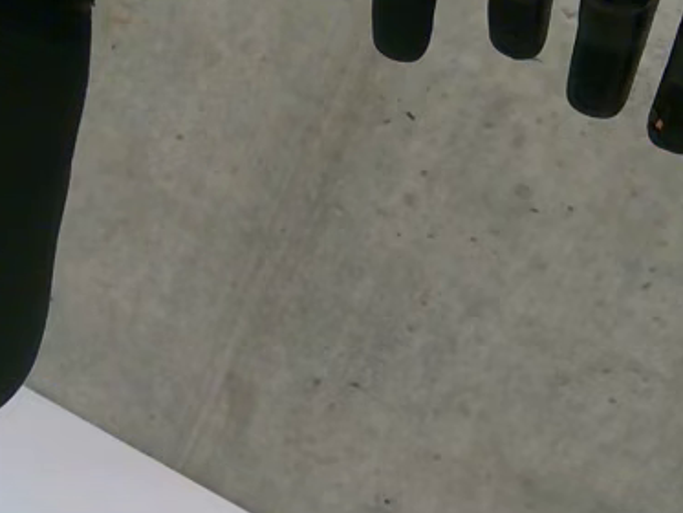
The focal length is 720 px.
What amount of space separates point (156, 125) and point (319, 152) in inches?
7.07

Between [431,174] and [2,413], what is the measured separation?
47.8cm

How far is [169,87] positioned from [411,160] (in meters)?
0.27

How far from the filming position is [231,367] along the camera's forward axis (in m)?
0.74

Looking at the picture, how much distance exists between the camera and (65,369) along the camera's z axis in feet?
2.59

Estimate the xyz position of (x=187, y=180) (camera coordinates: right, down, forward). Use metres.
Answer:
(-0.156, -0.076, 0.755)

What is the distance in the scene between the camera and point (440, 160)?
2.247 feet

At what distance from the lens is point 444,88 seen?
0.69m

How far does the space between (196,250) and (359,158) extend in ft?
0.63

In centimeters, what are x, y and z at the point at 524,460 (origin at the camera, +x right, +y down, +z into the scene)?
(17.1, 19.1, 65.5)

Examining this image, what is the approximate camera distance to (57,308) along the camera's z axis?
2.606 feet

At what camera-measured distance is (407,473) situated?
0.69 metres

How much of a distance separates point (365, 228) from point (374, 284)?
56mm

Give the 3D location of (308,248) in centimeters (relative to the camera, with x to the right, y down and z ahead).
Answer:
(-3.2, -0.7, 71.8)

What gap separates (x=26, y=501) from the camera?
22.87 inches

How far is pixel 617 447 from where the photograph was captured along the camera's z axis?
633 millimetres

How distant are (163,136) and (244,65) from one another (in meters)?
0.11

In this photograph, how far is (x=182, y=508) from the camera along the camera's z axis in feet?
2.21
